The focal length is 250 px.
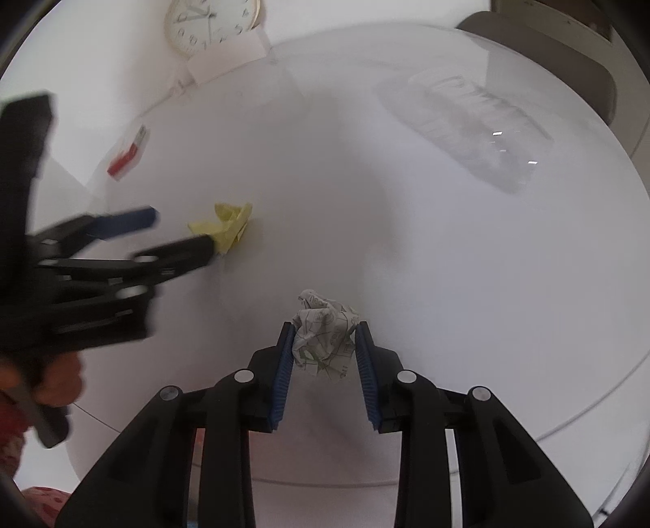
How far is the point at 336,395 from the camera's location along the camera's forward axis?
0.419 feet

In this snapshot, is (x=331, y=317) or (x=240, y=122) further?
(x=240, y=122)

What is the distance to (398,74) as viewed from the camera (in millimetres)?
247

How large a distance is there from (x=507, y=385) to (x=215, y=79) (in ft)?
2.27

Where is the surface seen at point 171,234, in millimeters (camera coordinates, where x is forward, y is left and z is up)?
(214, 153, 33)

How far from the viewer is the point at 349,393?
127 mm

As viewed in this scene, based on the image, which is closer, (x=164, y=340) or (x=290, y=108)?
(x=164, y=340)

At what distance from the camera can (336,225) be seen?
0.17 meters

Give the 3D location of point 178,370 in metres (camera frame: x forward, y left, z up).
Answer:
(0.155, 0.112, -0.078)

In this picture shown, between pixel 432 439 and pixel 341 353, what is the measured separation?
0.07 m

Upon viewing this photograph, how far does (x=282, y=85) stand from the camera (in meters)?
0.29

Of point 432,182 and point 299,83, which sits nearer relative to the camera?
point 432,182

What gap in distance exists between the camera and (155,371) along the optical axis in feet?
0.52

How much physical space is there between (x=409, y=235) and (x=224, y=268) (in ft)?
0.45

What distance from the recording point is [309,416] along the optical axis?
0.13 m

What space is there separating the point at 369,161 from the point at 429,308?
0.12 metres

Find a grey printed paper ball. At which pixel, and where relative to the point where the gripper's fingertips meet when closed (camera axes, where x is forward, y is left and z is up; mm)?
(322, 332), offset (-14, 2, 6)

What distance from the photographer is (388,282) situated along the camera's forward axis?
0.482 ft
